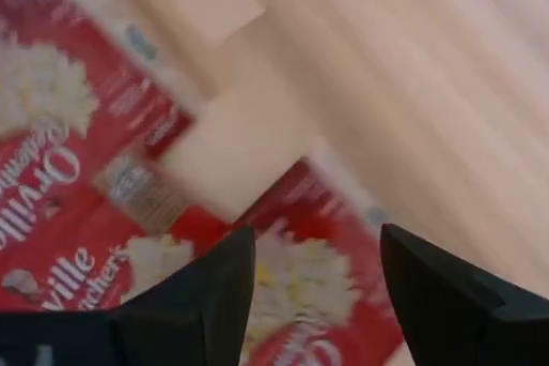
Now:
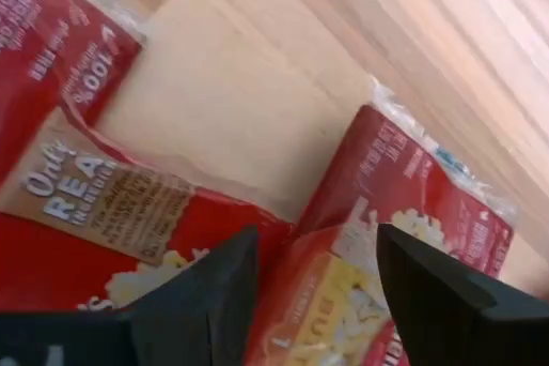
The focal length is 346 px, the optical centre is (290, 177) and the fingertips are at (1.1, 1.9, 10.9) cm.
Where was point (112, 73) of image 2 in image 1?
[171, 131]
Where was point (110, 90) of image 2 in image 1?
[169, 139]
